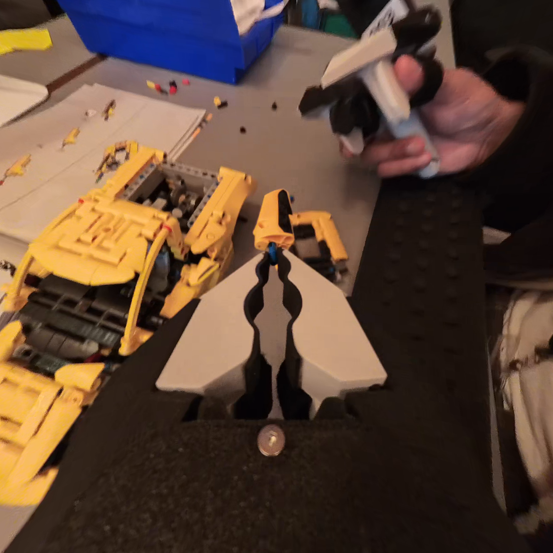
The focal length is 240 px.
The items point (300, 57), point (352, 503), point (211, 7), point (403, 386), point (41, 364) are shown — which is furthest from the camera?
point (300, 57)

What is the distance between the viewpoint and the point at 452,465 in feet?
0.163

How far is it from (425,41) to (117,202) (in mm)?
256

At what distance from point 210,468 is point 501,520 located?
0.054 metres

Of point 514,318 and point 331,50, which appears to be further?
point 331,50

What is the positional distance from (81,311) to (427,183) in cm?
33.1

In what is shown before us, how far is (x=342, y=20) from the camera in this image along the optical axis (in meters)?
0.547

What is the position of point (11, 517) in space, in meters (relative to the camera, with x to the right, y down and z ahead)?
(-0.150, 0.136, 0.135)

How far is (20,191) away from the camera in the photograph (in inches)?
9.02

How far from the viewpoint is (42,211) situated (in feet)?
0.721

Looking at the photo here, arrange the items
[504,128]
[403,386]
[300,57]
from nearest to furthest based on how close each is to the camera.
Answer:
[403,386]
[504,128]
[300,57]

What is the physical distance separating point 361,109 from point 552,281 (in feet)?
0.750

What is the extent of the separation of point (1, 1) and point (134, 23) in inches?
130.92

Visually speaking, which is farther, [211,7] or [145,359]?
[211,7]

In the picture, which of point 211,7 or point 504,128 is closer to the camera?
point 504,128

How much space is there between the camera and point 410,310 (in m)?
0.186

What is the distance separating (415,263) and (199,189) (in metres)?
0.217

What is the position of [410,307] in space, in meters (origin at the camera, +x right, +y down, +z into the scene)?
(0.106, 0.024, 0.188)

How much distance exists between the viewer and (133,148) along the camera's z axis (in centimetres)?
28.7

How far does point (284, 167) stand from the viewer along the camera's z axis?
0.292 m

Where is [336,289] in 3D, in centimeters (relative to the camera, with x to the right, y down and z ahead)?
(2.5, 0.6, 10.0)

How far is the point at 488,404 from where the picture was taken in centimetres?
15.3

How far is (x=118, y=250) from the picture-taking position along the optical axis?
14.4 cm
